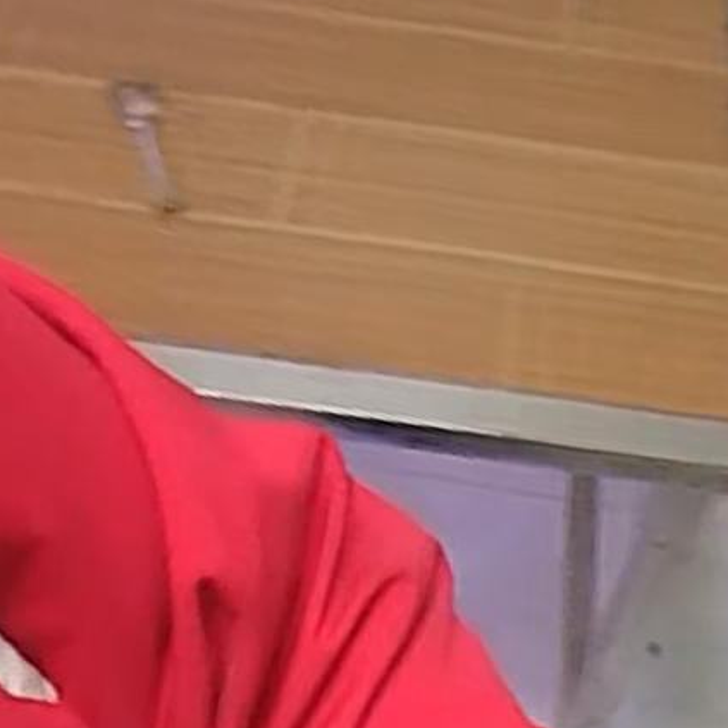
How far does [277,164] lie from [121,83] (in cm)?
11.4

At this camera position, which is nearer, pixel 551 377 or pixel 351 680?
pixel 351 680

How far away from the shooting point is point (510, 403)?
30.38 inches

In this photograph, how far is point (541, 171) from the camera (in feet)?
2.83

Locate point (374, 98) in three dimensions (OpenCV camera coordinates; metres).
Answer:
(0.007, -0.171, 0.885)

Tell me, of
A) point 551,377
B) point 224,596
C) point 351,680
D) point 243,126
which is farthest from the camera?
point 243,126

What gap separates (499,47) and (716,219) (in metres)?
0.19

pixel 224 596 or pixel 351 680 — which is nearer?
pixel 224 596

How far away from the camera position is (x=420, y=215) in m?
0.84

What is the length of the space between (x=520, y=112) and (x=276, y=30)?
171 mm

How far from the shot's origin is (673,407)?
77.7 centimetres

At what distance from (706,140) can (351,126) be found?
8.95 inches

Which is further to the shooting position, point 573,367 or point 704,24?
point 704,24

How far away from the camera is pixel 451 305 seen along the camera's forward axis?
0.81 metres

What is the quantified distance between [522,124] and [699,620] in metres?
0.62

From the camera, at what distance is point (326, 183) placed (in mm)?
842

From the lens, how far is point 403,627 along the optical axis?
13.09 inches

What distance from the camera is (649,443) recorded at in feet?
2.52

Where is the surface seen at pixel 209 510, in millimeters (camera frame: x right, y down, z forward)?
(-32, 31, 293)

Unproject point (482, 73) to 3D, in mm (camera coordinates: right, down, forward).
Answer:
(78, -192, 903)

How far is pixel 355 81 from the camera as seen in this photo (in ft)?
2.92

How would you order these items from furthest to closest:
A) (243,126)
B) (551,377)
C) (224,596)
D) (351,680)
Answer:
(243,126)
(551,377)
(351,680)
(224,596)

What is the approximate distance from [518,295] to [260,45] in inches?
9.77
